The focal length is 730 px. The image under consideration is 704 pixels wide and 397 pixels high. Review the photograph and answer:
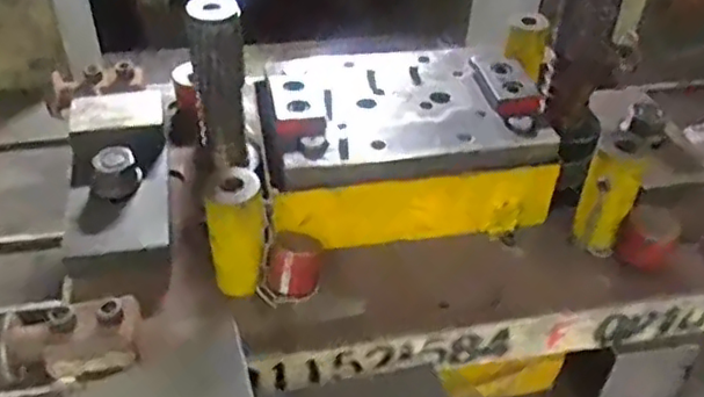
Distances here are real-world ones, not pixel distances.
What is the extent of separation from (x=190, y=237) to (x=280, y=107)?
0.13 m

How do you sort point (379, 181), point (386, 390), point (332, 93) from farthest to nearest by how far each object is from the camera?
point (332, 93)
point (379, 181)
point (386, 390)

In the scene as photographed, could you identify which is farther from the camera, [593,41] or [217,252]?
[593,41]

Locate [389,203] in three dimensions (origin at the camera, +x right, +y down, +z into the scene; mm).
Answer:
(29, 4, 579)

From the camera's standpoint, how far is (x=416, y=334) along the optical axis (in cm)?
54.6

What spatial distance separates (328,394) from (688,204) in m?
0.39

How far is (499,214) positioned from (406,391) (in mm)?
181

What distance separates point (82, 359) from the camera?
497mm

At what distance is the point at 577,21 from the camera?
0.59 metres

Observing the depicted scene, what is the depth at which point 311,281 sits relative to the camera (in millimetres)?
556

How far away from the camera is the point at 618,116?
0.72m

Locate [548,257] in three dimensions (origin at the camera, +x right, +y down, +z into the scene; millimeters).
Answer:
(165, 49, 611)

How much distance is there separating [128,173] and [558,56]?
379 mm

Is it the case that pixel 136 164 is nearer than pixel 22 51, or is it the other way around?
pixel 136 164

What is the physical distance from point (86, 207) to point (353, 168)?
0.750ft

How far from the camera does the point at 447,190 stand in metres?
0.58

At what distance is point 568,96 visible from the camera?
645 millimetres

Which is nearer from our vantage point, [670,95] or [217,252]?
[217,252]

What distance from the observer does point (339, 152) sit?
556 millimetres

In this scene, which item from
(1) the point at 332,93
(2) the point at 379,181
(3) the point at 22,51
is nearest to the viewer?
(2) the point at 379,181

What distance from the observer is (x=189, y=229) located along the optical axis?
2.016ft

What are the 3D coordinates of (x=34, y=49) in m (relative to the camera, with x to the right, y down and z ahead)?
(-0.426, -0.200, 0.980)
